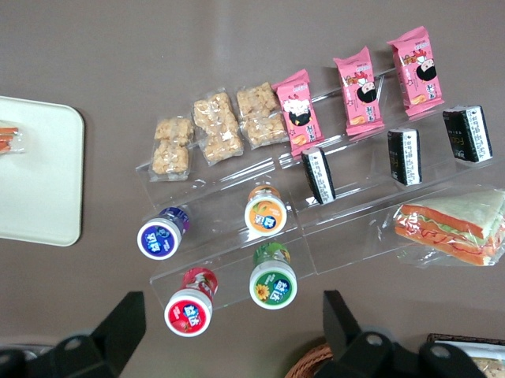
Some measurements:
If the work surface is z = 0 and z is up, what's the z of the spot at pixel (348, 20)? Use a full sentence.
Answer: Measured up from the work surface, the spot at pixel (348, 20) is at 0 millimetres.
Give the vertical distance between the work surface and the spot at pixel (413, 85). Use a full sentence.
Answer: Relative to the work surface, the height of the spot at pixel (413, 85) is 66 millimetres.
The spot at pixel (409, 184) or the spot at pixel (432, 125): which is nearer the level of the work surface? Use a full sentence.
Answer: Of the spot at pixel (409, 184) and the spot at pixel (432, 125), the spot at pixel (432, 125) is lower.
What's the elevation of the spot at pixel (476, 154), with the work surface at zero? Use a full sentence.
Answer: Measured up from the work surface, the spot at pixel (476, 154) is at 142 millimetres.
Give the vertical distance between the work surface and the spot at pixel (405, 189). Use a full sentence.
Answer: Measured up from the work surface, the spot at pixel (405, 189) is at 135 millimetres.
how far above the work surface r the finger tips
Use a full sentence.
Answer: The fingertips are 410 millimetres off the work surface.
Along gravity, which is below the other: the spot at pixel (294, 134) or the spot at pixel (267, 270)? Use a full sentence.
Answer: The one that's lower is the spot at pixel (294, 134).
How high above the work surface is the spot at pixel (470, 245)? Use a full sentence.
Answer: Relative to the work surface, the height of the spot at pixel (470, 245) is 243 millimetres.
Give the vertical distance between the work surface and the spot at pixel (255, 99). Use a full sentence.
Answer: Measured up from the work surface, the spot at pixel (255, 99) is at 33 millimetres.
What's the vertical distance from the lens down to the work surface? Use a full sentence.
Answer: The camera is 551 millimetres above the work surface.
